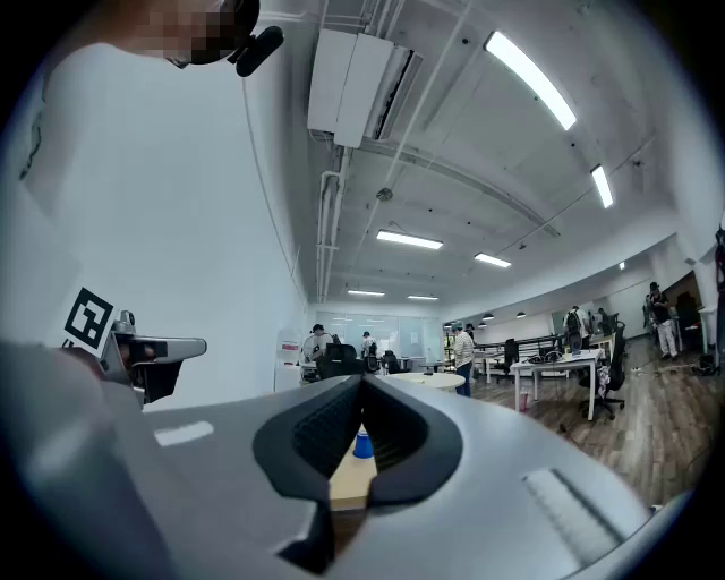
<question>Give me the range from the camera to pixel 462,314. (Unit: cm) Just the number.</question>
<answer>538.2</answer>
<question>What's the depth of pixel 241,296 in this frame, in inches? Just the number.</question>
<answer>38.8</answer>
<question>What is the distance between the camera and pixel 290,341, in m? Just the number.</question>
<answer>1.935</answer>
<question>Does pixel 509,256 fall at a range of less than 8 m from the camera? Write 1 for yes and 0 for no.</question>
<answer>1</answer>
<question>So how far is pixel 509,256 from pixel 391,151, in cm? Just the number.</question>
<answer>460.9</answer>
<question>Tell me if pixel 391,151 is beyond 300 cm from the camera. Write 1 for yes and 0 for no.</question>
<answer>0</answer>
